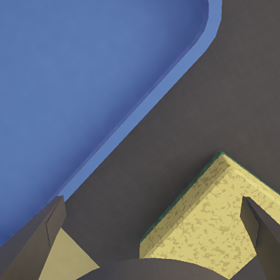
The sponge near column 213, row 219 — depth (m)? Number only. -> 0.198
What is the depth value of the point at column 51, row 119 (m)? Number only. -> 0.204
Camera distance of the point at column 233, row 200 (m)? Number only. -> 0.192
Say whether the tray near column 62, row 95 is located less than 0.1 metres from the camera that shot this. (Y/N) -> N.
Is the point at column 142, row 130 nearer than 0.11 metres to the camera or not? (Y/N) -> N.
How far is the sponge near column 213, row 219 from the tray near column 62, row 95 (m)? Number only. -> 0.145
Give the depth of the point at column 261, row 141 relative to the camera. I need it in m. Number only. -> 0.209
